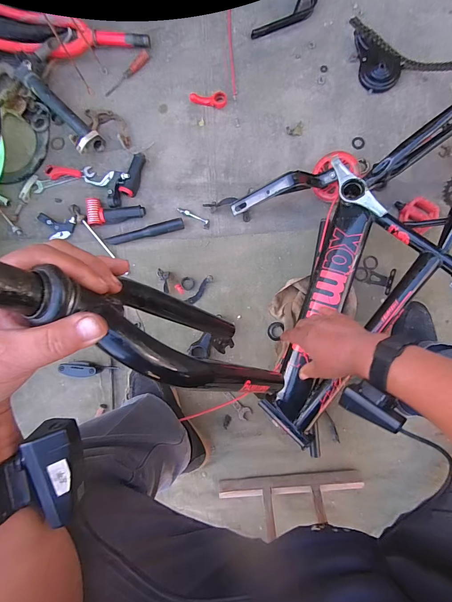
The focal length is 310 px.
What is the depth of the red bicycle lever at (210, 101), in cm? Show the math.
Opposite edges: (189, 100), (227, 100)
Real size across the view ≈ 9.3 cm
Size in the image = 227 − 189 = 38 px
Depth = focal length × real size ÷ size in the image = 310 × 9.3 ÷ 38 = 75.9 cm
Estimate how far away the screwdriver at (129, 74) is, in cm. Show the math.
Opposite edges: (146, 50), (108, 96)
Real size across the view ≈ 14.7 cm
Size in the image = √((146 − 108)² + (96 − 50)²) = 60 px
Depth = focal length × real size ÷ size in the image = 310 × 14.7 ÷ 60 = 76.0 cm
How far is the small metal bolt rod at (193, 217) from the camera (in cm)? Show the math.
Opposite edges: (177, 208), (209, 226)
Real size across the view ≈ 8.9 cm
Size in the image = √((209 − 177)² + (226 − 208)²) = 37 px
Depth = focal length × real size ÷ size in the image = 310 × 8.9 ÷ 37 = 74.6 cm
